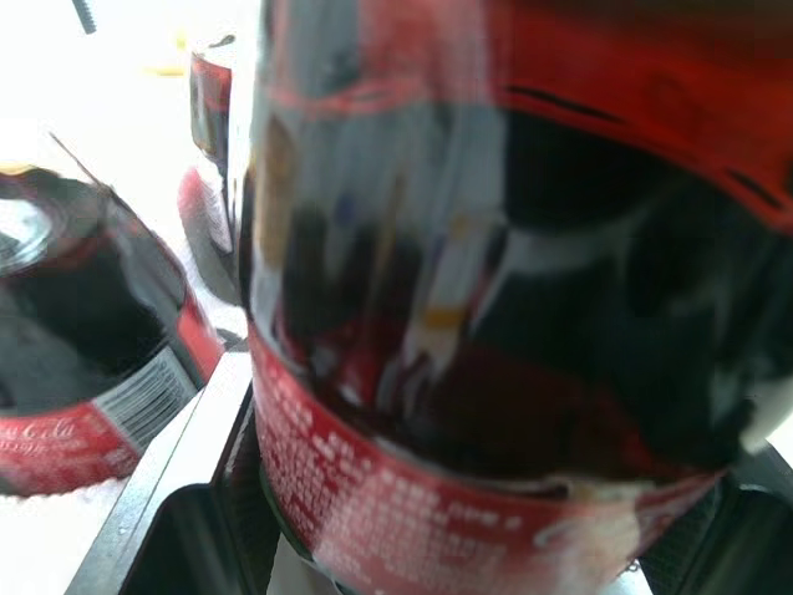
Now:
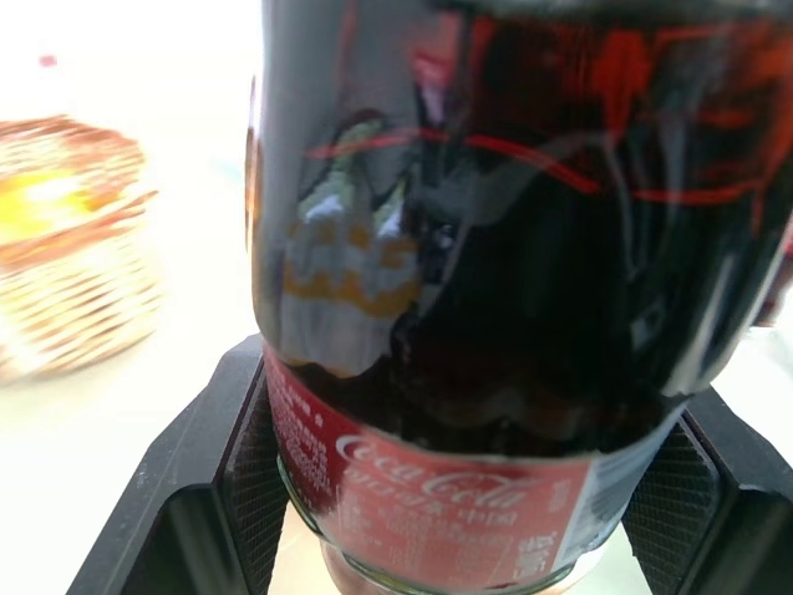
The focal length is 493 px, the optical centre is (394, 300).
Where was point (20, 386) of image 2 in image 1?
out of view
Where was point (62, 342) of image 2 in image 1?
out of view
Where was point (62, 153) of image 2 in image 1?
out of view
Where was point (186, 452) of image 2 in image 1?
moved
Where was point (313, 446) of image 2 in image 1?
on the gripper
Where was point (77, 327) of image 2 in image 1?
out of view
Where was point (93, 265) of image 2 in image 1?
out of view
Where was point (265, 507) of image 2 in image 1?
on the gripper
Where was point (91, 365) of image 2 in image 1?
out of view
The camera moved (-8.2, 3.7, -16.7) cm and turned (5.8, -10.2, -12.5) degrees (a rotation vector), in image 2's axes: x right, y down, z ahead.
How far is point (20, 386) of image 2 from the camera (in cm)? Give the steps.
Same point in image 1: out of view, so can't triangulate
Estimated depth ≈ 31.5 cm
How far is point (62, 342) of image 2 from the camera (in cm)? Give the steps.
Same point in image 1: out of view, so can't triangulate
Estimated depth ≈ 32.2 cm
